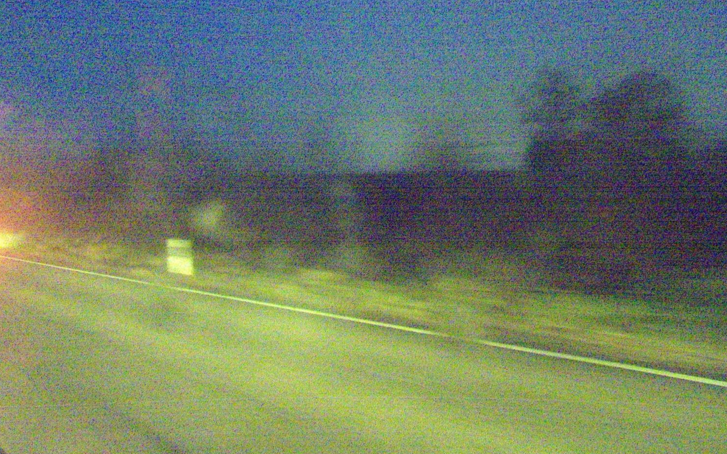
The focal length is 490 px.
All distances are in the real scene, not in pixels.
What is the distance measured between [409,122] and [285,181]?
5317 mm

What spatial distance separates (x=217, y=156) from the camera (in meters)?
19.8

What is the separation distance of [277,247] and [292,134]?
11.9ft

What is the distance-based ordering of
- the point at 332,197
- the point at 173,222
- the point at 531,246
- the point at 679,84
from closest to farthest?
the point at 679,84 < the point at 531,246 < the point at 332,197 < the point at 173,222

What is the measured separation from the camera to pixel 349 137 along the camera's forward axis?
14284 millimetres

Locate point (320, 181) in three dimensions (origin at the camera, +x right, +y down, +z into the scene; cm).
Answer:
(-132, -136, 1491)

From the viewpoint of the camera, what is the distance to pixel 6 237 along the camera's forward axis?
36567mm

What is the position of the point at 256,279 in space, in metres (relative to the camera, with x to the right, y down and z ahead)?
(-2.63, 1.26, 12.18)

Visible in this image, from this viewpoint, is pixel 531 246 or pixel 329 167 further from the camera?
pixel 329 167

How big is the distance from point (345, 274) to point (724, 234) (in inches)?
301

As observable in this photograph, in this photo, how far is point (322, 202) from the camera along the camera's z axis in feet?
48.9

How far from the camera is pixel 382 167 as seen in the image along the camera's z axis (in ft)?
43.1

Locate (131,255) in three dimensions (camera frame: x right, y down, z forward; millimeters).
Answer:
(-9603, 1147, 20526)

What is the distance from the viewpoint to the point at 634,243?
8.07 m

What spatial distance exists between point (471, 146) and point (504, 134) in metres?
0.93

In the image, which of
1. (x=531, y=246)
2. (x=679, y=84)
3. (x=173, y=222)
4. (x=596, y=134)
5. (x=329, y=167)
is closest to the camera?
(x=679, y=84)

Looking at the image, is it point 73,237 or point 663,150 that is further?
point 73,237

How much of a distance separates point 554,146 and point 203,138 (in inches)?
533

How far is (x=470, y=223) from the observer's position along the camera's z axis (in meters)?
10.2

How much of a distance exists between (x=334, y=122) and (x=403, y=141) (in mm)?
2892

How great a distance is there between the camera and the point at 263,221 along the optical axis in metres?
17.3

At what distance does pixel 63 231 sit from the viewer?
30.5 meters

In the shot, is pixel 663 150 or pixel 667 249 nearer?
pixel 663 150
